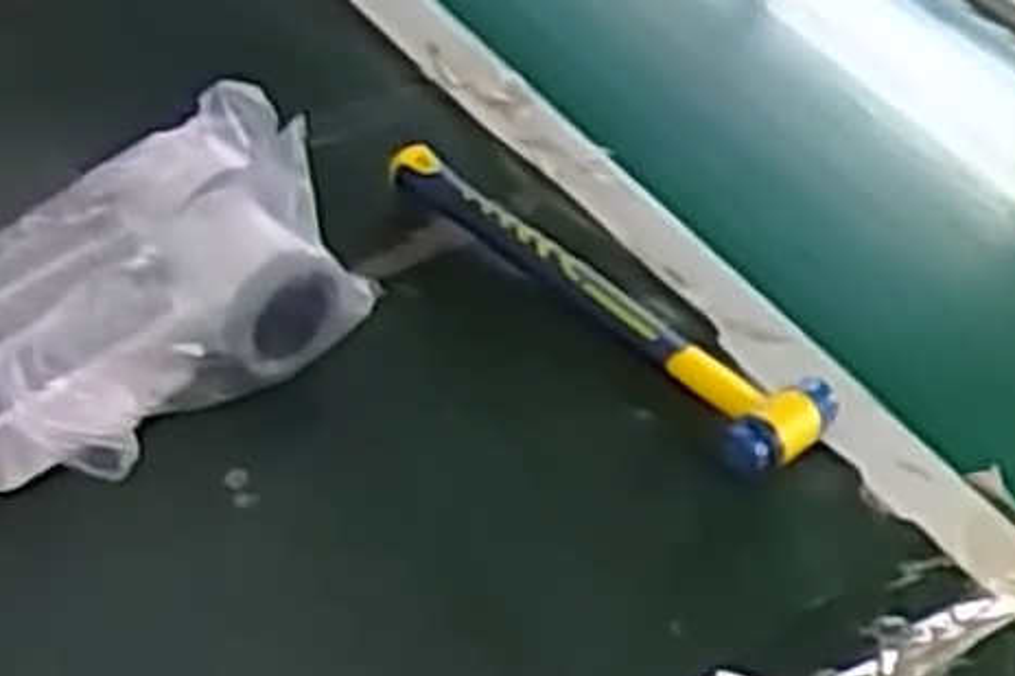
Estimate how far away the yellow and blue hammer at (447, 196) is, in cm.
73.2
